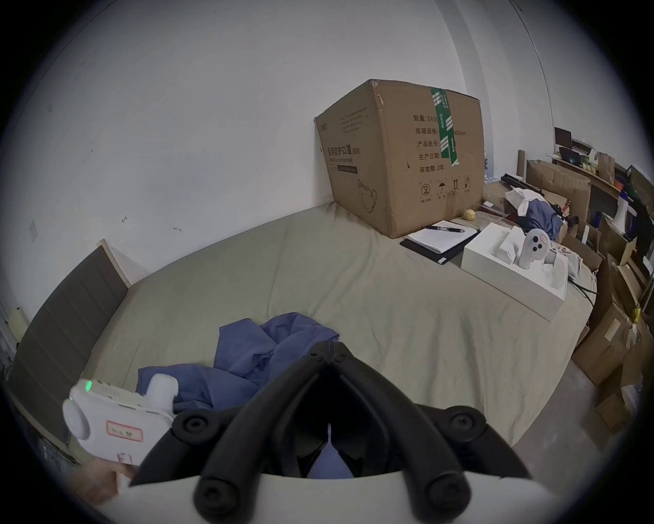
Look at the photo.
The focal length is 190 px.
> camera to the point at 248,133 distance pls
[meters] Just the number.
0.807
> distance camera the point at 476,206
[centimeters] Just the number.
67.1
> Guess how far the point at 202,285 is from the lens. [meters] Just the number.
0.622
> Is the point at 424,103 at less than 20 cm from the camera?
No.
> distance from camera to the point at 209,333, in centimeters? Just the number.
41.5
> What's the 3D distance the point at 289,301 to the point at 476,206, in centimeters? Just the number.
85.4
